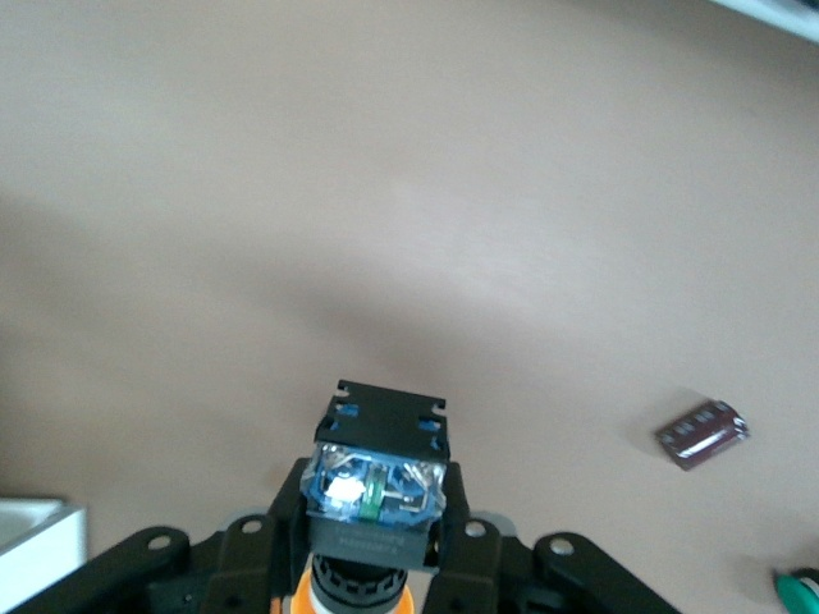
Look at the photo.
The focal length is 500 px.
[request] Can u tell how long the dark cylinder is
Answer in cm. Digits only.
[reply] 5.4
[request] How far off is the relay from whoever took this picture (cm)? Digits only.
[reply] 13.5
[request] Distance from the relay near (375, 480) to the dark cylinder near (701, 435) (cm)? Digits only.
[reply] 30.1
